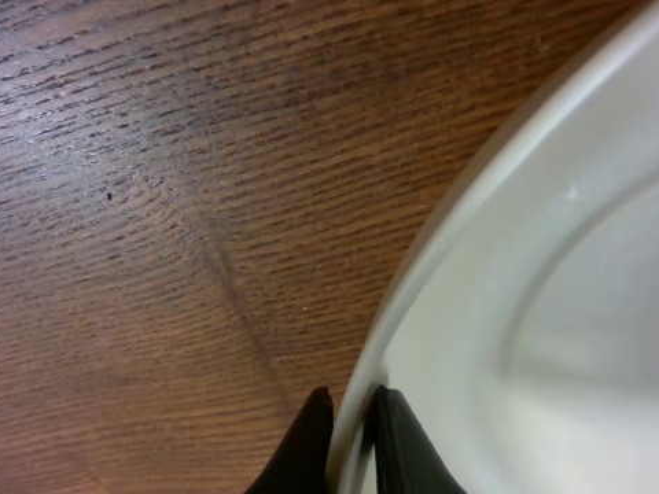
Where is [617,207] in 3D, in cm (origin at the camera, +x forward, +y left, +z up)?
(8.5, -5.8, 0.8)

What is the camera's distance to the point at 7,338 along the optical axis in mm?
126

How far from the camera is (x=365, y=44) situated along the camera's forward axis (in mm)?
83

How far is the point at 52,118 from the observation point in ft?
0.32

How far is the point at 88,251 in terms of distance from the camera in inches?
4.35

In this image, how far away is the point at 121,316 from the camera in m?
0.12

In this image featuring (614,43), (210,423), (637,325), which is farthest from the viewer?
(210,423)

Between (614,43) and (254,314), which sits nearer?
(614,43)

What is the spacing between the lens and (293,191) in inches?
3.85

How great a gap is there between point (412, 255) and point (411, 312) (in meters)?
0.01

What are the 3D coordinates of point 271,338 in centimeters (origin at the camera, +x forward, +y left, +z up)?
(11.7, 1.5, -2.4)

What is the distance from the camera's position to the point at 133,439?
141 mm

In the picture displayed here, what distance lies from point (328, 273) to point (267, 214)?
0.02 m

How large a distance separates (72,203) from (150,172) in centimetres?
2.1

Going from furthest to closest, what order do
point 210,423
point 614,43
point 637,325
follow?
point 210,423 → point 637,325 → point 614,43

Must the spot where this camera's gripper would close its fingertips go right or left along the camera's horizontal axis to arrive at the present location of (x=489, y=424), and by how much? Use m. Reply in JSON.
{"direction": "right", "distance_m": 0.034}

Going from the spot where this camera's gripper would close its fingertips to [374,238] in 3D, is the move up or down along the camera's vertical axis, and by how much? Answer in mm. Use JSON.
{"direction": "up", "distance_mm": 37}

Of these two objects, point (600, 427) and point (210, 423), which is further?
point (210, 423)

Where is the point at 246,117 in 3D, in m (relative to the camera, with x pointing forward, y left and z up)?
(0.091, 0.017, 0.026)

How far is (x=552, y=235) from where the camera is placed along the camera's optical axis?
8.8 centimetres

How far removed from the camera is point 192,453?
0.14 m

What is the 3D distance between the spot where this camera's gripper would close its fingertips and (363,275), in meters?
0.03

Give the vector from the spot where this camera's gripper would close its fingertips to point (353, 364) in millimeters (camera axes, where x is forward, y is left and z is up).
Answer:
(23, 0, 3)

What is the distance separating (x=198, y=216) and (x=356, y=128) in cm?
4.1

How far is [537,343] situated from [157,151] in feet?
0.31
